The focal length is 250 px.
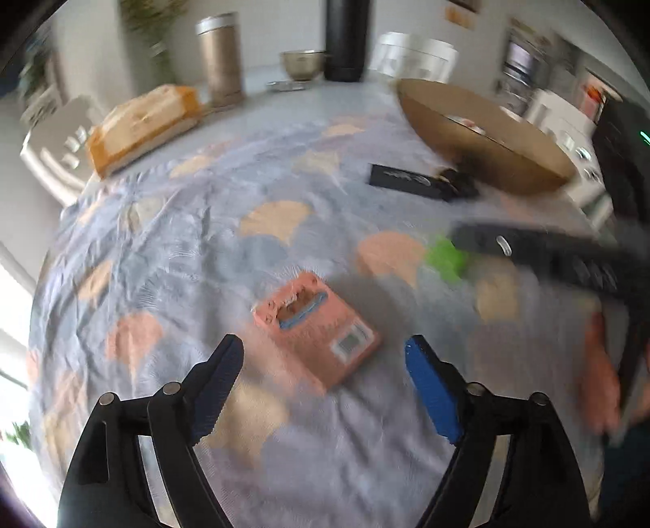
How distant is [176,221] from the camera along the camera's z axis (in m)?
0.187

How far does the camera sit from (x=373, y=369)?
12.5cm

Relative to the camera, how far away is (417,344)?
98 millimetres

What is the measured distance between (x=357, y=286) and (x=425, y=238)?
0.073 m

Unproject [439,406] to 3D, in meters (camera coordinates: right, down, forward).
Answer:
(0.041, 0.047, 0.071)

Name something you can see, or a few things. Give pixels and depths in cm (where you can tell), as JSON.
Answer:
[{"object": "black bottle", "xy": [345, 41]}, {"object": "pink card box", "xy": [317, 333], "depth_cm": 11.7}, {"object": "toy", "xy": [445, 258], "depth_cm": 15.5}]

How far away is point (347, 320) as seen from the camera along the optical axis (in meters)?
0.122

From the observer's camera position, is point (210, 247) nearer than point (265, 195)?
Yes

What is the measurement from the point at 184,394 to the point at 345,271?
4.73 inches

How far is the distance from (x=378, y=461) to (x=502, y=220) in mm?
234

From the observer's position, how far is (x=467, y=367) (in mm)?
123

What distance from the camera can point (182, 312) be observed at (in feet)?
0.461

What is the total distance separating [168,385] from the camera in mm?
68

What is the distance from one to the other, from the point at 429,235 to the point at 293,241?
0.346 ft

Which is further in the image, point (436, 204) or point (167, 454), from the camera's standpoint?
point (436, 204)

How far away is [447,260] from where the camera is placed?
6.05 inches

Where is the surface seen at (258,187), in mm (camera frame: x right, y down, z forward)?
(-57, -75, 211)

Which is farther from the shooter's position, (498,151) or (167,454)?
(498,151)
